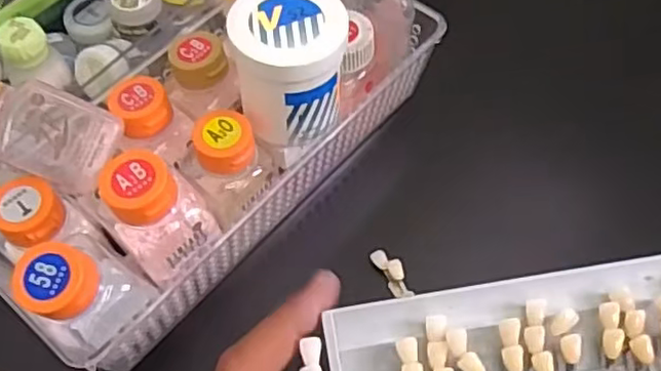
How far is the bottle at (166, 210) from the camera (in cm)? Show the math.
Opposite edges: (104, 164), (193, 263)
Actual size: about 6.1 cm
Size in the image = sqrt((193 - 104)^2 + (263 - 164)^2) = 133 px
Focal length: about 670 px
Distance from the camera = focal length * actual size / size in the image = 670 * 6.1 / 133 = 30.7 cm
